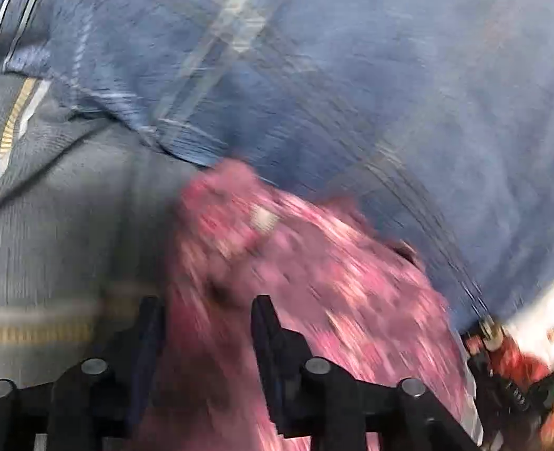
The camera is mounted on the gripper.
- Report the depth value at the blue plaid quilt at (328, 61). (Unit: cm) Format: JSON
- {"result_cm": 17.3}
- Report the depth value at the spot at pixel (385, 29). (Unit: cm) Format: JSON
- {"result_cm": 16.3}
- Report the depth value at the spot at pixel (144, 196). (Unit: cm) Format: JSON
- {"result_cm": 16.2}
- Report the depth value at the spot at pixel (5, 230). (Unit: cm) Format: JSON
- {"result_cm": 9.9}
- Report the depth value at the spot at pixel (125, 292). (Unit: cm) Format: JSON
- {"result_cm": 13.5}
- Report the depth value at the spot at pixel (103, 420). (Unit: cm) Format: JSON
- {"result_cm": 5.8}
- What's the depth of the spot at pixel (212, 224) in this frame? (Unit: cm) Format: JSON
- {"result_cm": 14.8}
